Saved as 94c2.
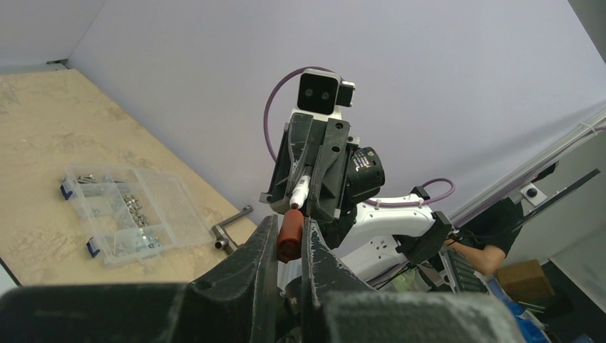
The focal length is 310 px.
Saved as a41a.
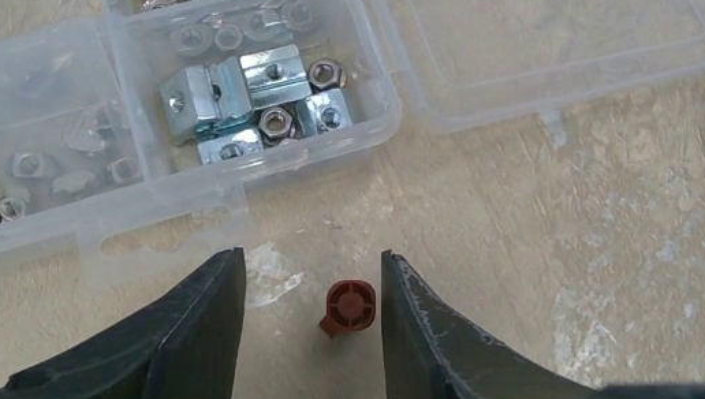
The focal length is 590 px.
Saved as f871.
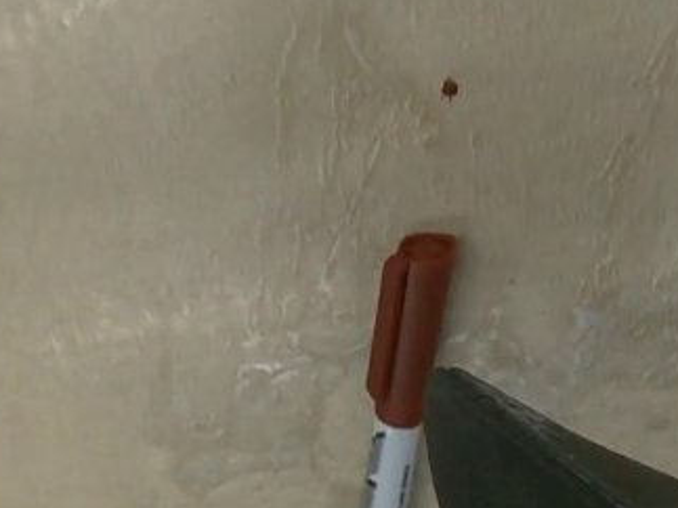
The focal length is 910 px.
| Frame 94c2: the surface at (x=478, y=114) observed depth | 76 cm |
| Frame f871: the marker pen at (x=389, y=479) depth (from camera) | 21 cm |
